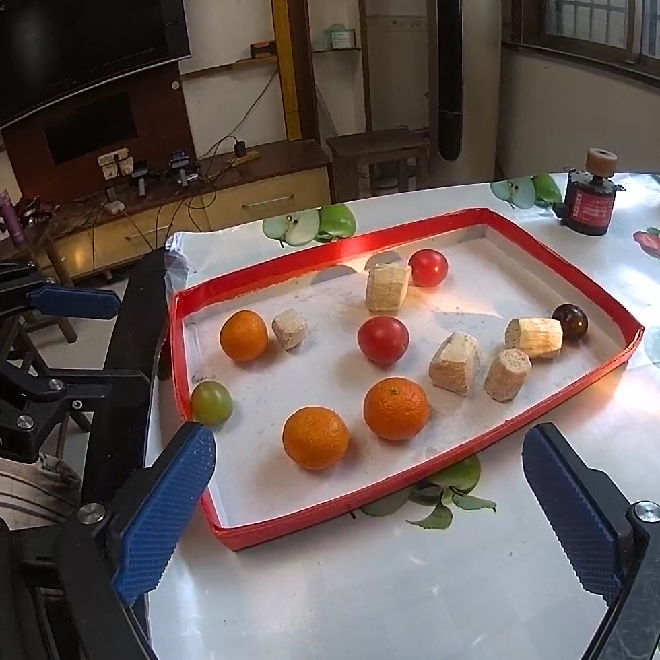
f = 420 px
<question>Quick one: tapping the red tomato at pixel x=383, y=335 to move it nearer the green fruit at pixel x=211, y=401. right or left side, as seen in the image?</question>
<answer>Right</answer>
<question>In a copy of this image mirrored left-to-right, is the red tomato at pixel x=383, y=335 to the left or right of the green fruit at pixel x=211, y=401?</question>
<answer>Left</answer>
